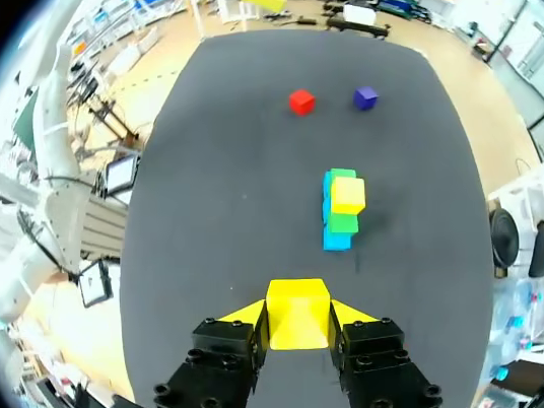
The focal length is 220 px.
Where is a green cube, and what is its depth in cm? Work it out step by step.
Position in the image: (341, 222)
Endpoints: (328, 223), (357, 224)
Span in pixels = √((357 - 328)² + (224 - 223)²) = 29 px
Real span ≈ 3.3 cm
Depth = focal length · real span / span in pixels = 220 · 3.3 / 29 = 25.0 cm
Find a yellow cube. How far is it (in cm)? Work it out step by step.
Position in the image: (347, 189)
Endpoints: (331, 195), (364, 195)
Span in pixels = 364 - 331 = 33 px
Real span ≈ 3.4 cm
Depth = focal length · real span / span in pixels = 220 · 3.4 / 33 = 22.7 cm
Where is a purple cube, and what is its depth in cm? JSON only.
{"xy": [365, 95], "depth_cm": 32.3}
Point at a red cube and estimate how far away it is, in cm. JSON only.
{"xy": [302, 100], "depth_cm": 31.1}
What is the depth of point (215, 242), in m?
0.280
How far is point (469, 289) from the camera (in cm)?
28.0
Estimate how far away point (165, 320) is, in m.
0.248
